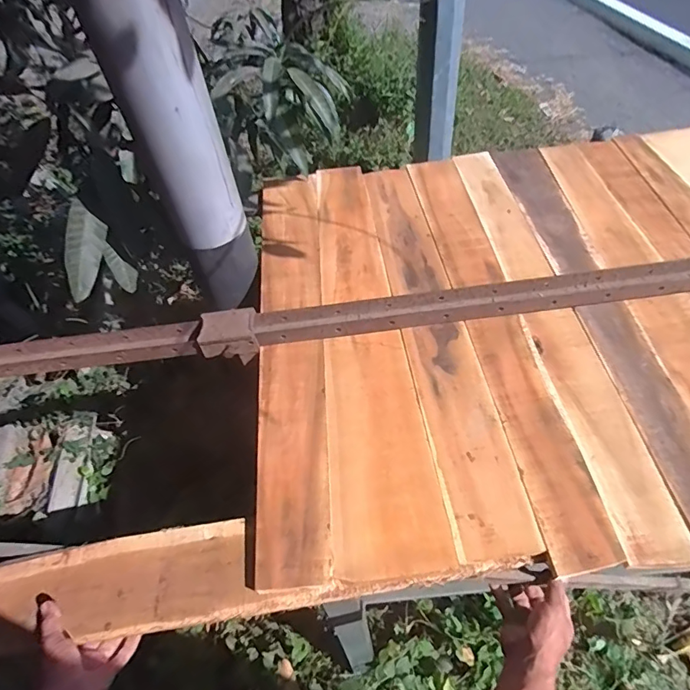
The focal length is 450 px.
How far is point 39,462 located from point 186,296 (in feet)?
3.333

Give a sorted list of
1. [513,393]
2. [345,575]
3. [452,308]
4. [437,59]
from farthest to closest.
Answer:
[437,59]
[452,308]
[513,393]
[345,575]

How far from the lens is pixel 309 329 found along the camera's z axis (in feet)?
2.778

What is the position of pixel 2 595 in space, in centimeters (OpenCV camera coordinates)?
(-48.2, 35.6, 63.8)

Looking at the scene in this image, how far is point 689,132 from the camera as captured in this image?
119.6cm

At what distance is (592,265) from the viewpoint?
911 millimetres

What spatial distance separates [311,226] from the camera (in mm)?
1108

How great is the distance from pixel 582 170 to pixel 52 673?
1.395m

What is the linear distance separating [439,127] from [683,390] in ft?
6.466

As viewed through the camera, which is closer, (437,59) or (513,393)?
(513,393)

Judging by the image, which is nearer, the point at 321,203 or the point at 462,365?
the point at 462,365

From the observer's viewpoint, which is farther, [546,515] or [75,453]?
[75,453]

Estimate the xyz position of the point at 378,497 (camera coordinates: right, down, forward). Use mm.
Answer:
(51, 225, 641)

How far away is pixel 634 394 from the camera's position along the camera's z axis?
0.711m

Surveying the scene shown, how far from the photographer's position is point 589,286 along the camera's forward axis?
0.839 metres

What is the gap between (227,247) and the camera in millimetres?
942

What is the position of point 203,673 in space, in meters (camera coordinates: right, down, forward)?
(-0.368, 0.864, 1.142)

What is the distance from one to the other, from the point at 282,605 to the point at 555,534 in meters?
0.382

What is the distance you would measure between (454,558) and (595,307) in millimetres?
542

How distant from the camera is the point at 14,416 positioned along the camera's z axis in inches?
70.97

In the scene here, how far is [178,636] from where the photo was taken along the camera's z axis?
121.6 cm

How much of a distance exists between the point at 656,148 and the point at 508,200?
465 millimetres

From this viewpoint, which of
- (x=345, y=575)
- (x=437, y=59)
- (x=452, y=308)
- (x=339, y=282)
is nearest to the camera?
(x=345, y=575)
